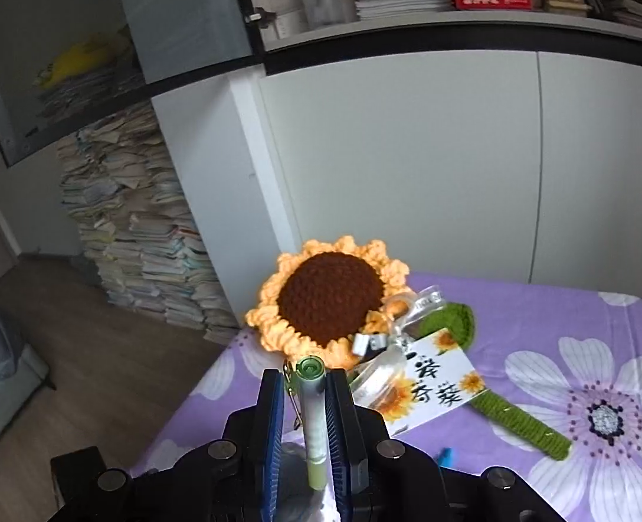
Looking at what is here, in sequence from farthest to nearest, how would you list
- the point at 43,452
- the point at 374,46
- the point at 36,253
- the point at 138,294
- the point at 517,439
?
the point at 36,253, the point at 138,294, the point at 43,452, the point at 374,46, the point at 517,439

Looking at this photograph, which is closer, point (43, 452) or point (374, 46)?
point (374, 46)

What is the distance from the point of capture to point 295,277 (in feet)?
1.478

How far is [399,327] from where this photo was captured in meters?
0.378

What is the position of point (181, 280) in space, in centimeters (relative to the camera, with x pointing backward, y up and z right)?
(-121.0, -6.6, -48.8)

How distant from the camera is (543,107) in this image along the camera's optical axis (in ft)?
1.589

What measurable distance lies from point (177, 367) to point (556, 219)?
122.3cm

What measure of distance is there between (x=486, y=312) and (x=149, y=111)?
898 mm

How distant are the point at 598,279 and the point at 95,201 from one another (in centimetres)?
157.2

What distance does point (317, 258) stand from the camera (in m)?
0.458

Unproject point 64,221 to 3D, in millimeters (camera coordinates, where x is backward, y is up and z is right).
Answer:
(-2027, 299, -1742)

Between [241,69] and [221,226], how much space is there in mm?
376

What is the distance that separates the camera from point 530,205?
1.935ft

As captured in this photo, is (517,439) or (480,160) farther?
(480,160)

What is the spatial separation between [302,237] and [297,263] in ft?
1.163

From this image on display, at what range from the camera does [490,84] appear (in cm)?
50.4

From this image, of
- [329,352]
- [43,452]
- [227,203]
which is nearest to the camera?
[329,352]

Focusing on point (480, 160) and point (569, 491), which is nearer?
point (569, 491)

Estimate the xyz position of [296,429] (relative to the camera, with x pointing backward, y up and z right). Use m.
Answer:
(-0.345, -0.173, -0.024)

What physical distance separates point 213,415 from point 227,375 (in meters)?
0.061

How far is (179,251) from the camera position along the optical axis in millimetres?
1138

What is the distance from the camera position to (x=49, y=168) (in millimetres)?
1777

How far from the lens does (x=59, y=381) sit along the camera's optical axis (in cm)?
120.7
